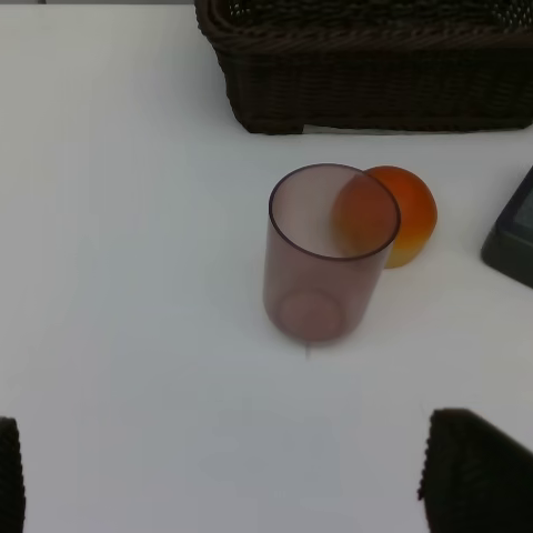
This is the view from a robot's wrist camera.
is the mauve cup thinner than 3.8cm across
No
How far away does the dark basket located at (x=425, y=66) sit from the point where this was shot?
46.1cm
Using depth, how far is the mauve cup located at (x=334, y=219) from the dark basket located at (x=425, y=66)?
14.0cm
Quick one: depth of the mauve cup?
40.7cm
